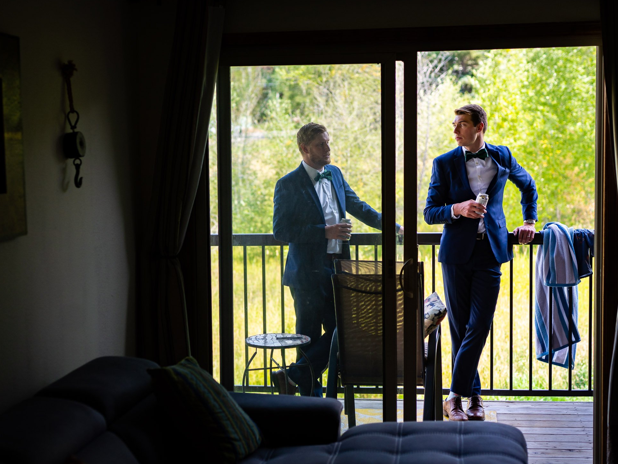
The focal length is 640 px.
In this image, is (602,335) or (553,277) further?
(553,277)

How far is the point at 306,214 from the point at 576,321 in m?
2.17

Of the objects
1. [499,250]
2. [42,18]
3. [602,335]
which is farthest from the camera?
[499,250]

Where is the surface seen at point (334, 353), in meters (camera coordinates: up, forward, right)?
(-0.61, 3.24, 0.13)

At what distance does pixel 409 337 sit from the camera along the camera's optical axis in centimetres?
320

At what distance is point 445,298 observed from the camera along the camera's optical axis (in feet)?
12.9

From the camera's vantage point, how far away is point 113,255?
9.77 ft

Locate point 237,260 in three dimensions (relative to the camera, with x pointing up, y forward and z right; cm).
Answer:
(-14, 326, -37)

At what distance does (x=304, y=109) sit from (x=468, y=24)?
0.86 m

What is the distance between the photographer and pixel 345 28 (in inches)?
120

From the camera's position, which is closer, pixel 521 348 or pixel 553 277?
pixel 553 277

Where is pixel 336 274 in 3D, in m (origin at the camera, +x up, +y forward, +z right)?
(-0.21, 3.19, 0.14)

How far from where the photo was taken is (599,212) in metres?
3.06

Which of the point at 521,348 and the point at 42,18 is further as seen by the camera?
the point at 521,348

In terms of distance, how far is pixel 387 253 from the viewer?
314cm

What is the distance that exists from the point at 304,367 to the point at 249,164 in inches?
41.6

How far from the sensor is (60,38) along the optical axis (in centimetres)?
250

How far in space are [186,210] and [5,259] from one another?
105 cm

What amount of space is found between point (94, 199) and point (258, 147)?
2.73 ft

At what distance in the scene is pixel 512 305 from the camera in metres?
4.07

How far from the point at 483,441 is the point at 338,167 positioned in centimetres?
144

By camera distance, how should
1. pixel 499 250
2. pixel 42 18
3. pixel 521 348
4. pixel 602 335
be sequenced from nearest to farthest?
pixel 42 18 → pixel 602 335 → pixel 499 250 → pixel 521 348

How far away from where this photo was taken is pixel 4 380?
2104mm
